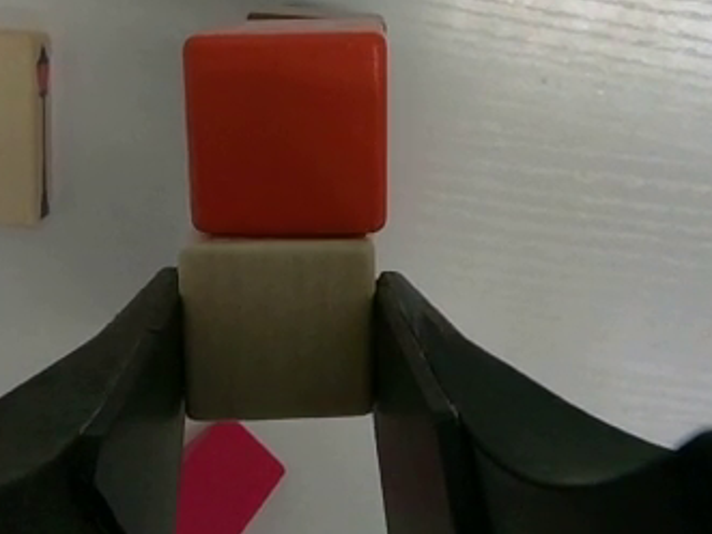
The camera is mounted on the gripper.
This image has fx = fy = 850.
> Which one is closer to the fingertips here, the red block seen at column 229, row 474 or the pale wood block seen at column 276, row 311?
The pale wood block.
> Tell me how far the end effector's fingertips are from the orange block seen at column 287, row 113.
40 millimetres.
